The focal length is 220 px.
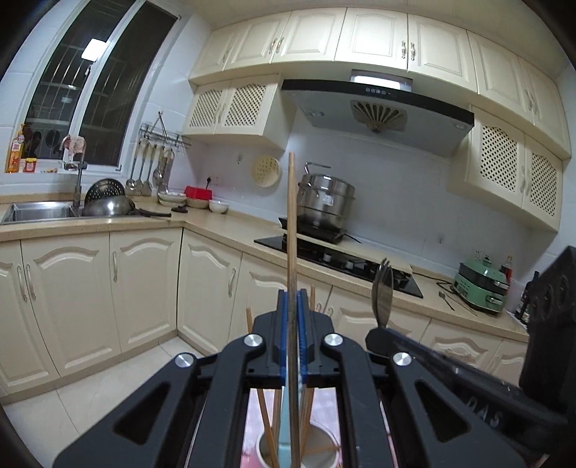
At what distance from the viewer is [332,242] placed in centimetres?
95.0

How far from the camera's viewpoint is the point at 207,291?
3.474 ft

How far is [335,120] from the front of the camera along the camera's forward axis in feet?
3.810

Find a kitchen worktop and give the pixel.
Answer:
(216, 225)

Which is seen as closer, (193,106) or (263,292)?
(263,292)

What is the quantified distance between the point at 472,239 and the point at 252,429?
143.8 centimetres

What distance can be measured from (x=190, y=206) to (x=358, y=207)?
1199mm

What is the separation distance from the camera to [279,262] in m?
0.880

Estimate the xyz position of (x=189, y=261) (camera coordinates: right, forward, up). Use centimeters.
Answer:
(-53.4, 108.9, -11.0)

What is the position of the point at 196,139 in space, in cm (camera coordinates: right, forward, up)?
(-75.4, 153.4, 81.5)

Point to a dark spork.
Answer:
(382, 295)

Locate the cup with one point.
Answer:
[320,455]

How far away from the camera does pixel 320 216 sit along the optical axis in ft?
3.427

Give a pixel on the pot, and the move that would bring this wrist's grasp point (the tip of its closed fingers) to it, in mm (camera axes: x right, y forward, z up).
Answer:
(326, 202), offset (167, 876, 215)

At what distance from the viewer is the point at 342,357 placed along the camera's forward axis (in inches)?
2.73

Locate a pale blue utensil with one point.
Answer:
(285,432)

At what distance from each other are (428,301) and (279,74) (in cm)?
143.1

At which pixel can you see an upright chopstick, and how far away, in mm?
(292, 223), 144 mm

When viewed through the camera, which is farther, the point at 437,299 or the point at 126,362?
the point at 126,362

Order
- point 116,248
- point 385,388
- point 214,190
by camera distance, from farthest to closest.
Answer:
point 214,190, point 116,248, point 385,388

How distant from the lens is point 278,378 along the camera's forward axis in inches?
2.65

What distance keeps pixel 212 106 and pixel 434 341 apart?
185.5cm

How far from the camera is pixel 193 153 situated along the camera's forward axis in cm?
161.1
